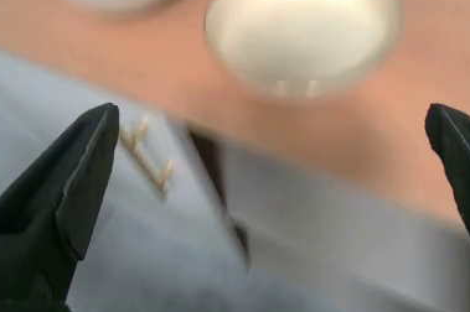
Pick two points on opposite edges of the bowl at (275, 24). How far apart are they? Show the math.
Actual size ≈ 13.5 cm
Edges: (205, 24), (399, 24)
Size in the image = 399 - 205 = 194 px
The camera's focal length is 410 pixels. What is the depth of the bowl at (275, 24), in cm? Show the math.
Depth = focal length * actual size / size in the image = 410 * 13.5 / 194 = 28.5 cm
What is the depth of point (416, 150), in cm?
22.8
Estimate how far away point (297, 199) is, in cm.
60.3
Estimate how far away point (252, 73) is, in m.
0.27
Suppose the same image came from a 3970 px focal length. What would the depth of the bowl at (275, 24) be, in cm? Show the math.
Depth = focal length * actual size / size in the image = 3970 * 13.5 / 194 = 276.3 cm
